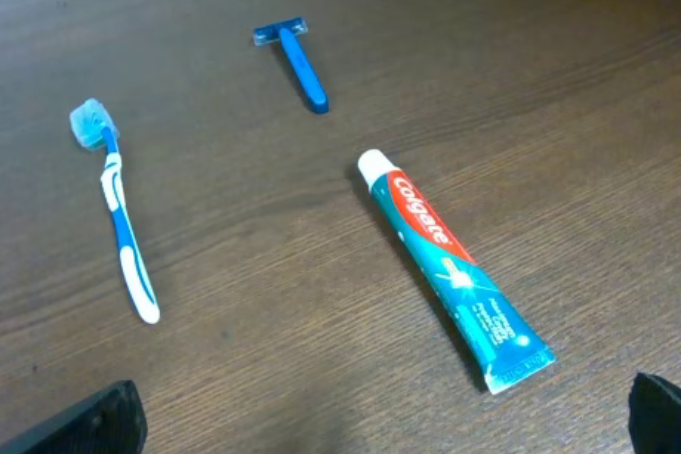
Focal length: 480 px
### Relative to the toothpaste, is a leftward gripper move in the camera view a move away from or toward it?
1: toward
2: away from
2

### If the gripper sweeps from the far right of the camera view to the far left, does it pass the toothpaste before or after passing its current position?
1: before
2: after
1

